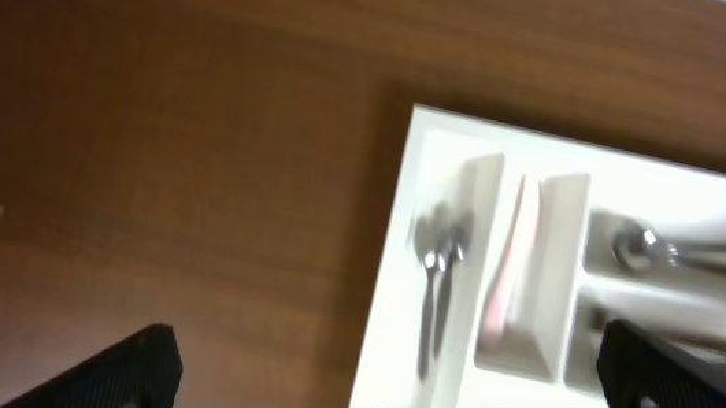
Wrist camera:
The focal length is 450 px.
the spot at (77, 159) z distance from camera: 0.46 m
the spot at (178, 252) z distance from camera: 0.45 m
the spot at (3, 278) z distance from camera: 0.45 m
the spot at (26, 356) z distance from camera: 0.44 m
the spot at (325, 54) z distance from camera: 0.46 m
